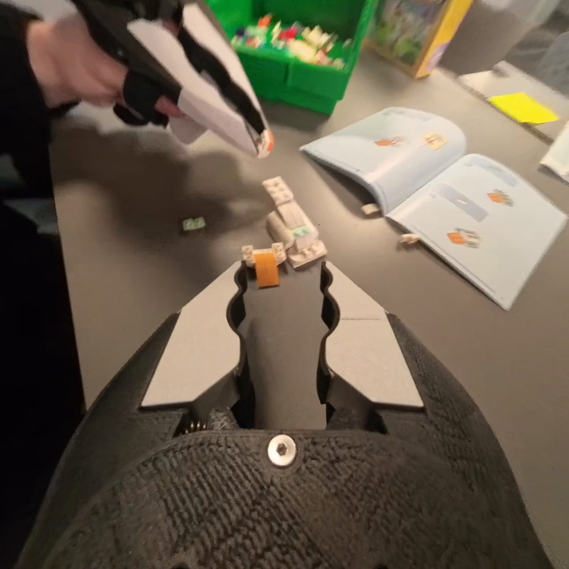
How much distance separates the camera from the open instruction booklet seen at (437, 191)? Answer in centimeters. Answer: 24.9 cm
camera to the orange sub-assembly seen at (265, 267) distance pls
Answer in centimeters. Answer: 18.1 cm
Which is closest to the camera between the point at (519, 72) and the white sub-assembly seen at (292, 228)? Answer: The white sub-assembly seen at (292, 228)
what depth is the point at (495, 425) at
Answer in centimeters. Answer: 15.3 cm
